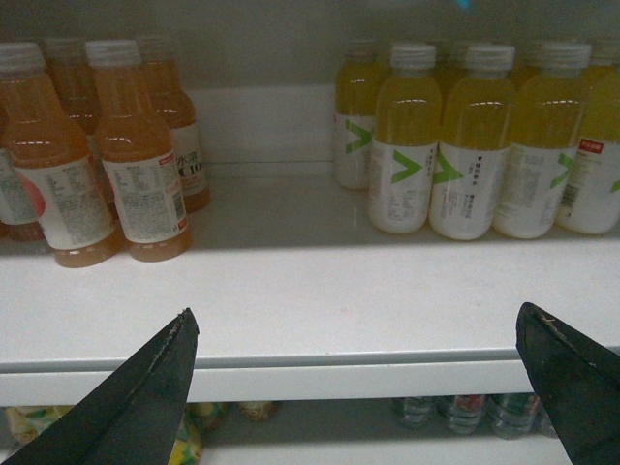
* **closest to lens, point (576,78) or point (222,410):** Point (576,78).
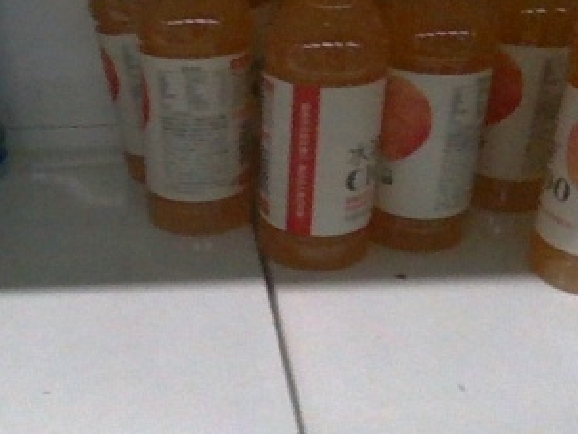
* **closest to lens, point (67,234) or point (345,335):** Point (345,335).
